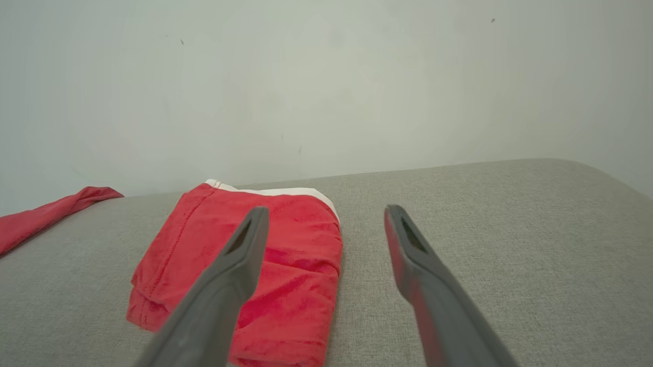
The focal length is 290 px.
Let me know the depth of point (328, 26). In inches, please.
22.0 in
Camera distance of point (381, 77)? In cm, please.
57.8 cm
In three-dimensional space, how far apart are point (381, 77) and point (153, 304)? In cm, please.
52.5 cm
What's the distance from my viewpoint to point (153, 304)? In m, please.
0.211 m
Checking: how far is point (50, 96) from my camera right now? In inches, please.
26.4 in
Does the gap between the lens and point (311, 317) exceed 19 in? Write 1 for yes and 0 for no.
0
